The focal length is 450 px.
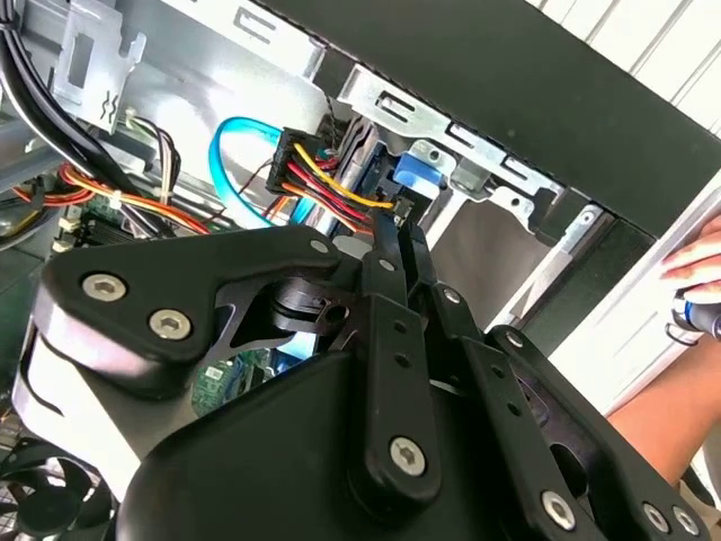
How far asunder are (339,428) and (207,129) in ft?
0.918

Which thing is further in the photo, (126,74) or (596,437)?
(126,74)

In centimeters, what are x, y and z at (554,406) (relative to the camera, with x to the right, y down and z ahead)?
(4.5, 3.2, 10.1)

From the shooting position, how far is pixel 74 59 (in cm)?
22.7

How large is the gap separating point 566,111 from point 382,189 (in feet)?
0.217

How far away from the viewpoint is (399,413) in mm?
72

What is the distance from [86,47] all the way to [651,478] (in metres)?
0.286

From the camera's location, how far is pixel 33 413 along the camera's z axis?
3.15 inches

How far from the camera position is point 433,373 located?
0.109 meters

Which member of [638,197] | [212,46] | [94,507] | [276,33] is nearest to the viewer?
[276,33]

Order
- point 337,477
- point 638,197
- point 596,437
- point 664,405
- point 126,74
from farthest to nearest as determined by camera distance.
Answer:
point 664,405, point 126,74, point 638,197, point 596,437, point 337,477

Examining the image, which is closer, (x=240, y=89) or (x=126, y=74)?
(x=126, y=74)

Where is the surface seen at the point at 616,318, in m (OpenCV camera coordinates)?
(0.225, 0.044, 0.386)

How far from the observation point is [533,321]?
172 millimetres

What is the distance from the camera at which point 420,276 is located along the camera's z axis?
13.3 centimetres

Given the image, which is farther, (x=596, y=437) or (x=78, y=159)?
(x=78, y=159)

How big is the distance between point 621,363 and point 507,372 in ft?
1.261

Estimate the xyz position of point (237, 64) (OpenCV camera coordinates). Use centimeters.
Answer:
(-7.8, -13.0, 28.4)

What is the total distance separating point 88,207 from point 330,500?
12.71 inches

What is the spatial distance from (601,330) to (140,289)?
409 mm

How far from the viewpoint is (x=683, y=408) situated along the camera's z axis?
412 millimetres

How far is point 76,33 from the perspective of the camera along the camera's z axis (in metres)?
0.222

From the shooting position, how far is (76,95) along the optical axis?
236mm
